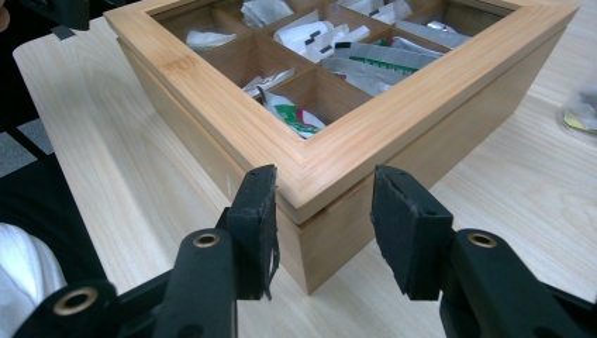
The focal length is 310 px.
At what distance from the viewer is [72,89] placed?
0.333m

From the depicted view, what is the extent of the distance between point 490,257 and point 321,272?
0.113m

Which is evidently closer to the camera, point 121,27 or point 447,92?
point 447,92

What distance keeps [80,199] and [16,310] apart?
8.0 cm

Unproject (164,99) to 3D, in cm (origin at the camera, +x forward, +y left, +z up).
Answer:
(20.7, 9.1, 4.7)

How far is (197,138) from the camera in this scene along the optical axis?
186 millimetres

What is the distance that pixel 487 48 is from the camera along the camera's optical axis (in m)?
0.164

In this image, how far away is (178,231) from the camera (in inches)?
8.20

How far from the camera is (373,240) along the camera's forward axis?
193mm

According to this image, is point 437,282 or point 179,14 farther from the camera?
point 179,14

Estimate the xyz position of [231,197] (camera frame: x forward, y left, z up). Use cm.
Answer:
(20.4, 4.4, -1.9)

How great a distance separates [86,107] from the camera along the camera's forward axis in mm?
309

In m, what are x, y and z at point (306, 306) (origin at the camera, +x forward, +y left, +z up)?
(0.171, -0.005, -0.077)

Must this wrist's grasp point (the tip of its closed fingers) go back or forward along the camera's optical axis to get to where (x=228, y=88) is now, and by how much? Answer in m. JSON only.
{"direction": "forward", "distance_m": 0.038}

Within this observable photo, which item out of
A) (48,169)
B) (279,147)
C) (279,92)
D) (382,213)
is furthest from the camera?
(48,169)

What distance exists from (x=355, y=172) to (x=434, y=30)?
5.81 inches

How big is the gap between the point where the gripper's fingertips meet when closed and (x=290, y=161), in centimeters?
1.6

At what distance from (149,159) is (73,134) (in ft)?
0.309

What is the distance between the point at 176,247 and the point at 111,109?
0.606 ft

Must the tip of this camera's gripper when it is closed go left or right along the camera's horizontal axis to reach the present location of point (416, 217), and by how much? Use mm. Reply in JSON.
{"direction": "right", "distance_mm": 18}

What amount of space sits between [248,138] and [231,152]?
1.1 cm

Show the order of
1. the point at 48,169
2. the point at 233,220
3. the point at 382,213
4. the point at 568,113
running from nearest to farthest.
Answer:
the point at 233,220
the point at 382,213
the point at 568,113
the point at 48,169

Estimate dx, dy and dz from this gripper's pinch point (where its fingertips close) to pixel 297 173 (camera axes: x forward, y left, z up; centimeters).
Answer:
(0.1, 0.9, 0.5)

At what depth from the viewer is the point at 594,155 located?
222 mm

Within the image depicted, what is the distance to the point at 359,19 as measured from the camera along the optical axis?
229mm

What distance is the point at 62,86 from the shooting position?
339mm

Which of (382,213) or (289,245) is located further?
(289,245)
